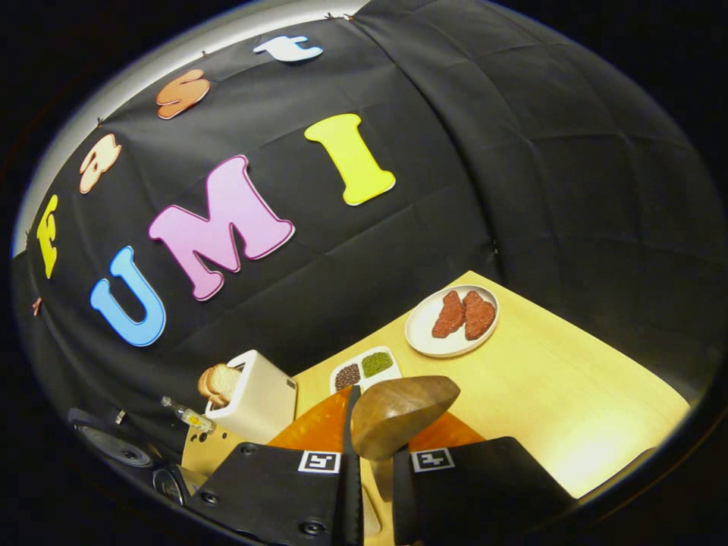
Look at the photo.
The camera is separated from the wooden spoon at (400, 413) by 69 mm.
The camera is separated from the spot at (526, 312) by 395 mm.
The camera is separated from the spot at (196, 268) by 564 mm.
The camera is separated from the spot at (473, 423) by 268 mm.
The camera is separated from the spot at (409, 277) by 766 mm.
